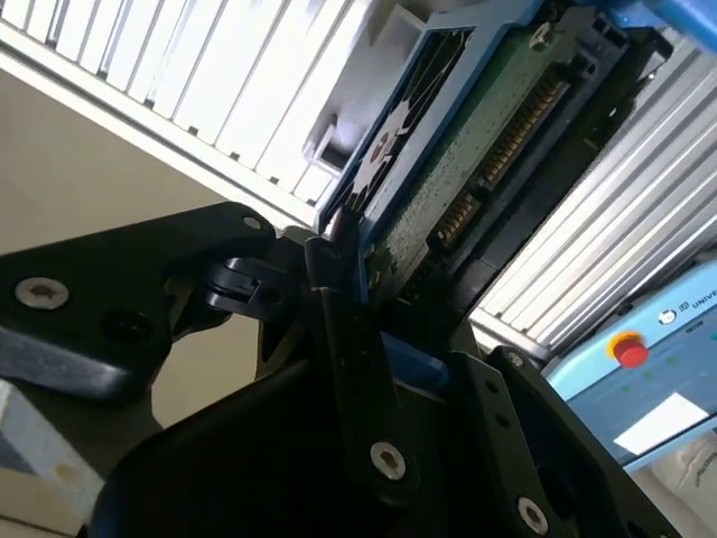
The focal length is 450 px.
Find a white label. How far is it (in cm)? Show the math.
Position in the image: (676, 414)
Edge pixels: (621, 446), (693, 403)
Apparent size = sqrt((693 - 621)^2 + (446 - 403)^2) = 84 px
Actual size: about 9.5 cm
Depth = focal length * actual size / apparent size = 450 * 9.5 / 84 = 50.9 cm
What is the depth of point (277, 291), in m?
0.111
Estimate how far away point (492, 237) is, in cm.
10.7
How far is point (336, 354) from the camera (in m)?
0.082
